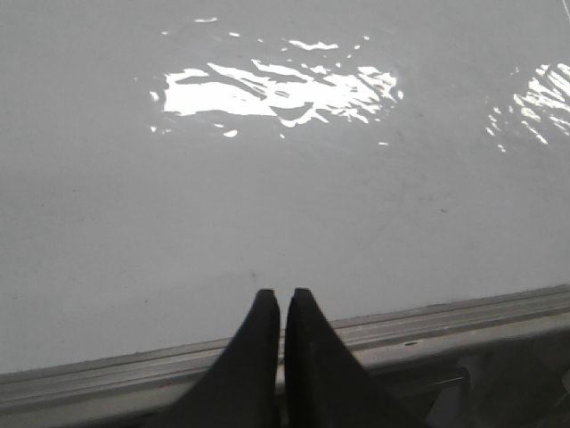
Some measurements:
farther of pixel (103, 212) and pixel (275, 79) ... pixel (275, 79)
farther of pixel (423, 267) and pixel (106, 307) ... pixel (423, 267)
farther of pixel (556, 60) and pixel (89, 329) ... pixel (556, 60)
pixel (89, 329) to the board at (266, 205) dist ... 3.2 inches
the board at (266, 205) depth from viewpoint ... 7.4 inches
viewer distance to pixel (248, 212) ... 7.3 inches
